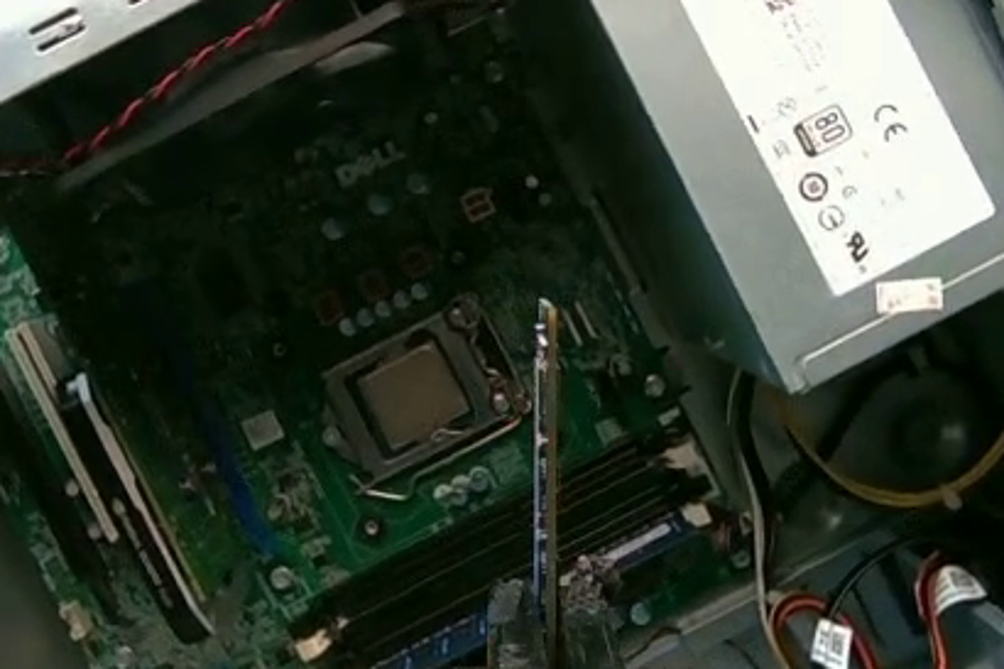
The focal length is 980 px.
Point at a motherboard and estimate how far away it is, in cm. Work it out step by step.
Pixel: (236, 368)
Opposite edges: (35, 558), (627, 287)
Size in pixels = √((627 − 35)² + (558 − 287)²) = 651 px
Real size ≈ 24.4 cm
Depth = focal length × real size / size in pixels = 980 × 24.4 / 651 = 36.7 cm
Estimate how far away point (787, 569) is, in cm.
37.2
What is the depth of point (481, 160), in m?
0.36
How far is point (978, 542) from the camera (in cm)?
33.9
